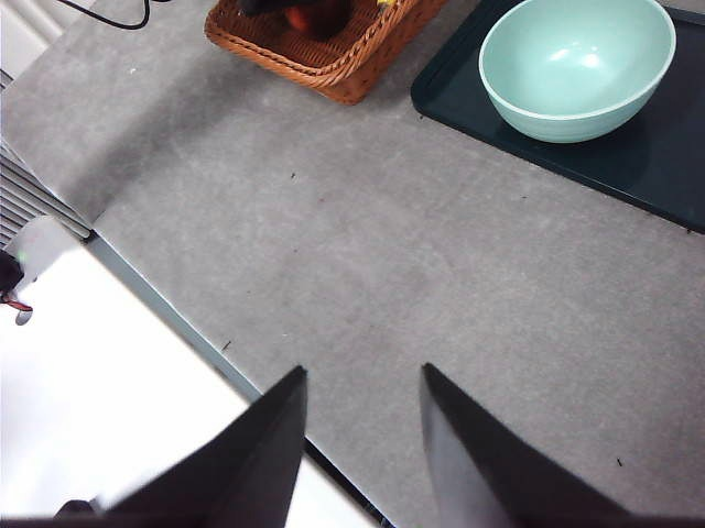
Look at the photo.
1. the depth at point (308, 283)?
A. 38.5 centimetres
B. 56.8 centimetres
A. 38.5 centimetres
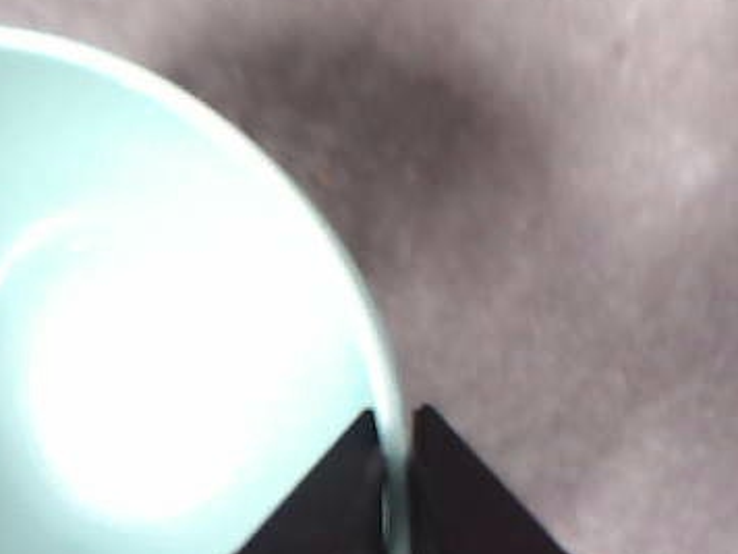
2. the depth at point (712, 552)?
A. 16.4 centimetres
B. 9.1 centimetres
A. 16.4 centimetres
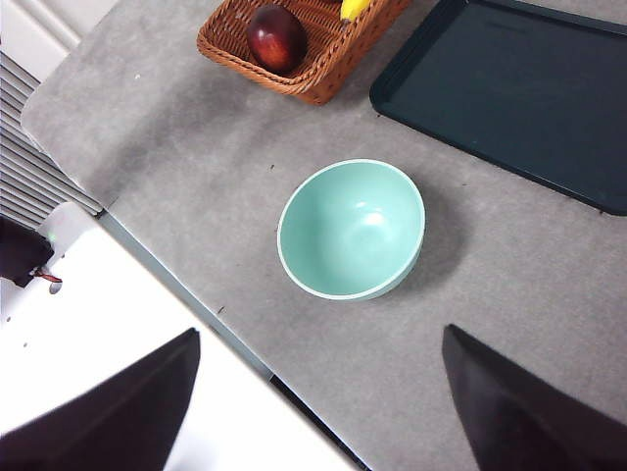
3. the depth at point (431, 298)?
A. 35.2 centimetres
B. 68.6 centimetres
A. 35.2 centimetres
